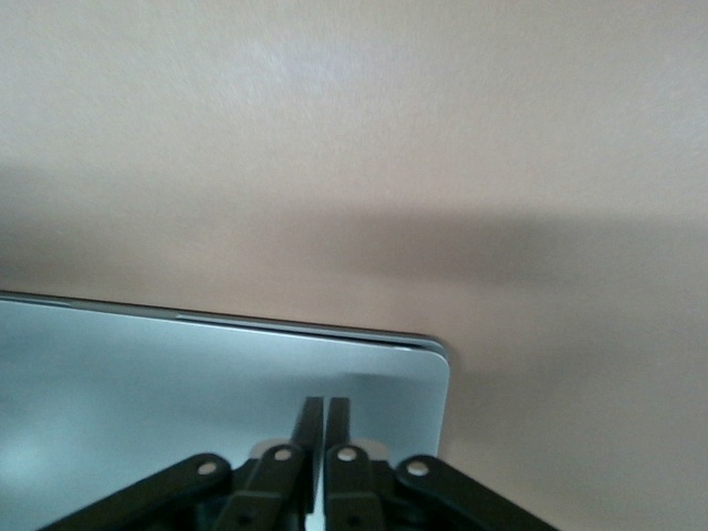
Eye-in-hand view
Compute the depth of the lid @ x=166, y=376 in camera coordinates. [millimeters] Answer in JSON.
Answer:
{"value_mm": 206}
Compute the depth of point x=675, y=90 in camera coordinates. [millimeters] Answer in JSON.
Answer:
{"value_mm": 168}
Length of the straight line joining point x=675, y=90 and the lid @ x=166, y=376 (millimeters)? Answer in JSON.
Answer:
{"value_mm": 253}
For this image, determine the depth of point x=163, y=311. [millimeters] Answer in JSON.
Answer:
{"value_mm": 204}
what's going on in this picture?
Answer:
a black gripper is held over the corner of a flat, silvery object with rounded corners, which sits on a plain beige surface.
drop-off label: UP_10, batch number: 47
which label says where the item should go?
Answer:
UP_10
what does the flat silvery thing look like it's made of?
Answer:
metal, by the look of it
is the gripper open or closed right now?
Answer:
closed
